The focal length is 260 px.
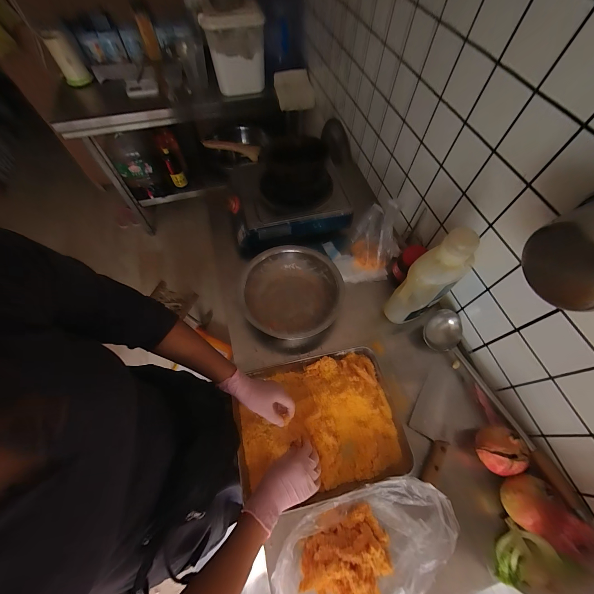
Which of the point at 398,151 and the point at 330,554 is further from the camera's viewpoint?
the point at 398,151

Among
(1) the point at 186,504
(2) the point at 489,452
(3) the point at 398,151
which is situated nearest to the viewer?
(1) the point at 186,504

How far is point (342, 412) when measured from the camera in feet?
1.984

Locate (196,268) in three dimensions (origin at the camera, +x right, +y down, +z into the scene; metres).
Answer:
(-0.740, -0.212, 1.938)

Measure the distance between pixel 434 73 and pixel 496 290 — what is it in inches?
21.15

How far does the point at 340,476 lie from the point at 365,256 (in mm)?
573

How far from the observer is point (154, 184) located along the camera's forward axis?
5.121ft

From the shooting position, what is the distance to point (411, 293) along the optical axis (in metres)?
0.595

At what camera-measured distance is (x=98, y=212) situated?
186.9 centimetres

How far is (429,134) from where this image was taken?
687mm

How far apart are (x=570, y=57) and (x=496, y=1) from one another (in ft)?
0.749

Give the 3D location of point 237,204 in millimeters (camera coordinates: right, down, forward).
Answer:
(-185, -287, 814)

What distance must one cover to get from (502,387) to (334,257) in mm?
554

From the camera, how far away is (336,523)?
1.687 feet

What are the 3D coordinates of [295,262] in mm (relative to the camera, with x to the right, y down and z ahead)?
(-6, -103, 788)

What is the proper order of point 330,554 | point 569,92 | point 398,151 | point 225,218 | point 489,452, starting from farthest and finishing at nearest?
point 225,218
point 398,151
point 489,452
point 330,554
point 569,92

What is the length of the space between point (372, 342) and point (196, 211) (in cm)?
151.8

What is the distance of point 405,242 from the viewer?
814 mm

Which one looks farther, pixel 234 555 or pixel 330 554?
pixel 330 554

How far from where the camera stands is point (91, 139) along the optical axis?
1223 mm

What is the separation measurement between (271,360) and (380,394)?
28.5cm

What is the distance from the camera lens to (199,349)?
485 mm

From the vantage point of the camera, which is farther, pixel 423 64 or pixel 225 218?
pixel 225 218
